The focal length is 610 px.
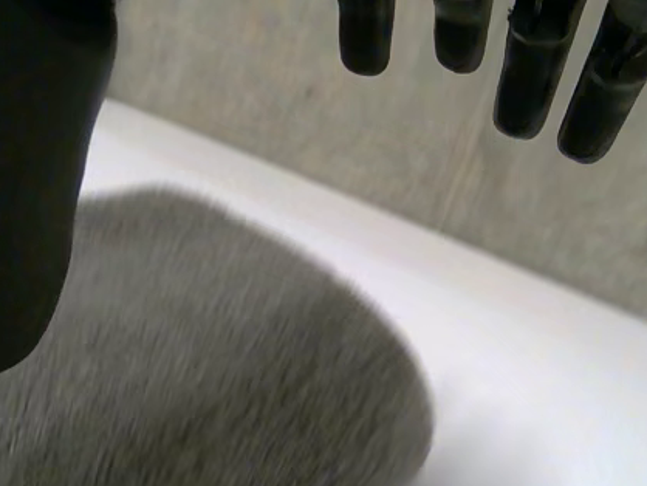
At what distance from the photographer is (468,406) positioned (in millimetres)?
398

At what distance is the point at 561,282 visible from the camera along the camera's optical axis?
0.621m

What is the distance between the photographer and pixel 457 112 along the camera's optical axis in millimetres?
658

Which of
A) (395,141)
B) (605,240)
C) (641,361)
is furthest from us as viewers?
(395,141)

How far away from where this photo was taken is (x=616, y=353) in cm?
50.2

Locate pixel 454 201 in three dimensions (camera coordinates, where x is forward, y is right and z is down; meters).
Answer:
(0.673, 0.144, -0.044)

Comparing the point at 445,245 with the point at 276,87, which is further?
the point at 276,87

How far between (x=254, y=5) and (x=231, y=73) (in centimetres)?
8.8

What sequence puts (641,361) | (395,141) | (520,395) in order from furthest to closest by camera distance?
(395,141)
(641,361)
(520,395)

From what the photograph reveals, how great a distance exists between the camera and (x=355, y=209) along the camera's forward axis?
700 mm

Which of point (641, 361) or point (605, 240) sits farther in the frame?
point (605, 240)

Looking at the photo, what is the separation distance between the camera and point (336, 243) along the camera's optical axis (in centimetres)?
59.9

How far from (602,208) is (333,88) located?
0.331m

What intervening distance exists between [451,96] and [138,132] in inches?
15.89

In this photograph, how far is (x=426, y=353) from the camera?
1.446 feet

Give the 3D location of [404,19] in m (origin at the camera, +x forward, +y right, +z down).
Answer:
(0.675, 0.088, -0.241)

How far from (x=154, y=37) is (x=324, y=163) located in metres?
0.322

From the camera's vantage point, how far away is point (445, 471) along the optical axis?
34.1cm

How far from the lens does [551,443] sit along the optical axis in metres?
0.379

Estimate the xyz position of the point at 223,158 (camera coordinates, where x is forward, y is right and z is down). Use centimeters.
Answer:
(77.9, -12.5, -10.5)

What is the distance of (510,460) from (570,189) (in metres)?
0.338

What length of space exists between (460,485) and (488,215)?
1.229ft

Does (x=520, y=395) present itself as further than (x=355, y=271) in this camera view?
No
